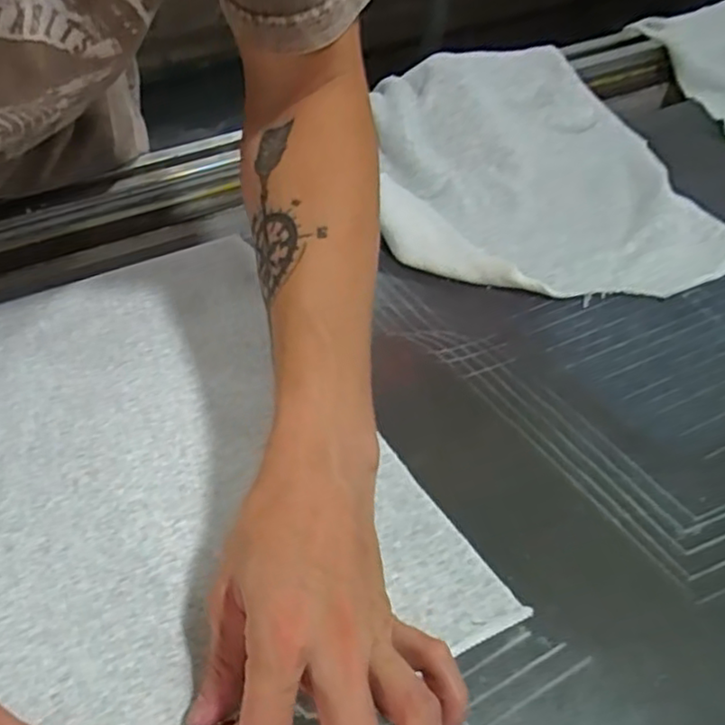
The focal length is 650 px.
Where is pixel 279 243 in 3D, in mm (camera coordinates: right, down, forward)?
(-48, -64, 366)

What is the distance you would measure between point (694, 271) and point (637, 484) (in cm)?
23.5

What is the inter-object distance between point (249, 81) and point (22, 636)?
1.128 ft

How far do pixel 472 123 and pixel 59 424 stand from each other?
52.0 centimetres

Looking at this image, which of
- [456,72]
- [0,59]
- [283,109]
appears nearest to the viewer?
[0,59]

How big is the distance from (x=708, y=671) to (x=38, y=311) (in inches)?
19.33

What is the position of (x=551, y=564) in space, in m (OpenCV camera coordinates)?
(0.101, 0.115, 0.378)

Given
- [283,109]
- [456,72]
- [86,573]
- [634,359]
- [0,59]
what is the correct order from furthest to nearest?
[456,72] → [634,359] → [283,109] → [86,573] → [0,59]

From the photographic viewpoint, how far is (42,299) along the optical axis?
500mm

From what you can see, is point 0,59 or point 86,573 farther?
point 86,573

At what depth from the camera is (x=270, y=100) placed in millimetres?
394

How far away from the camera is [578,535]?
15.65 inches

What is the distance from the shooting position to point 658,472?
42.5 centimetres

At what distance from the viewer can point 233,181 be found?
0.633 m

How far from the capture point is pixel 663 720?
1.074 ft

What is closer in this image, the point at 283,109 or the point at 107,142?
the point at 283,109

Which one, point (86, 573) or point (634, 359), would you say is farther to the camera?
point (634, 359)

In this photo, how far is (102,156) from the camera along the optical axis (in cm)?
57.5

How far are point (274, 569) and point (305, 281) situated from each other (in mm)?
152

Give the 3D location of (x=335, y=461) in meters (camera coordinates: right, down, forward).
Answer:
(-0.014, 0.047, 0.305)

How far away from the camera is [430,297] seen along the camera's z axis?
0.547 metres

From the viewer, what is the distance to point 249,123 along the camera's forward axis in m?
0.409

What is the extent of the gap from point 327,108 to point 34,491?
280 millimetres
